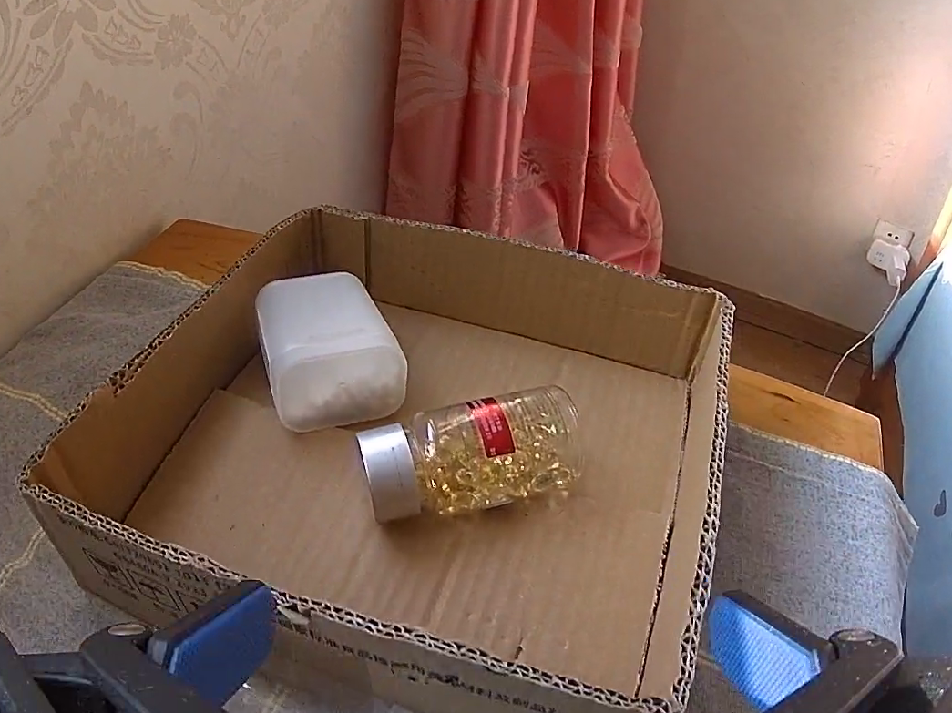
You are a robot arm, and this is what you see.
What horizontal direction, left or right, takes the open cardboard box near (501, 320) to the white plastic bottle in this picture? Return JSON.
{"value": "left"}
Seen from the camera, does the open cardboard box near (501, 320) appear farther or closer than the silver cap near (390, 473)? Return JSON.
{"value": "farther"}
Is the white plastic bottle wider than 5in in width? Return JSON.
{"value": false}
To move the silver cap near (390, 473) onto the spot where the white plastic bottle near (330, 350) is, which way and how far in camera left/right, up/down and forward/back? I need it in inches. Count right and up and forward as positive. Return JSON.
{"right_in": -1.4, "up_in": 2.1, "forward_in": 1.7}
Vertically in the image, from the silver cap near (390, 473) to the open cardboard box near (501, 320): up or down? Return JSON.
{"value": "up"}
